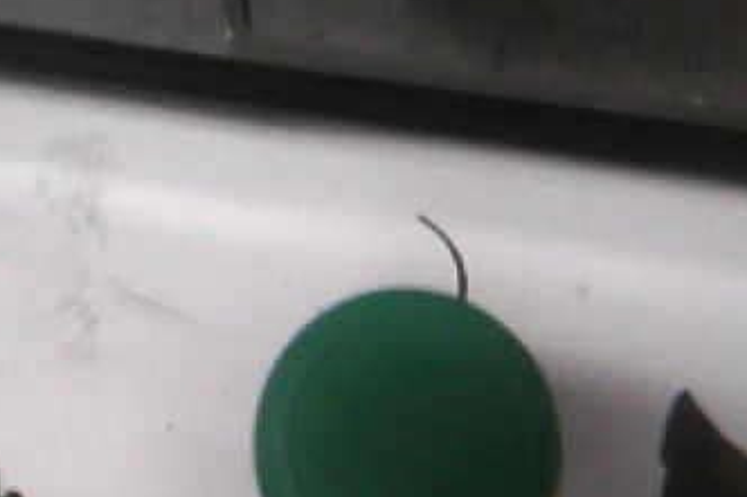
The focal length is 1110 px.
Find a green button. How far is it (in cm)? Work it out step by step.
Pixel: (406, 432)
Edge pixels: (255, 450), (559, 450)
Span in the image = 559 - 255 = 304 px
Real span ~ 3.7 cm
Distance = focal length * real span / span in the image = 1110 * 3.7 / 304 = 13.5 cm
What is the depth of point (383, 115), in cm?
22.8
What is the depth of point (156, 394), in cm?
21.1
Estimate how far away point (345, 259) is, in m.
0.219
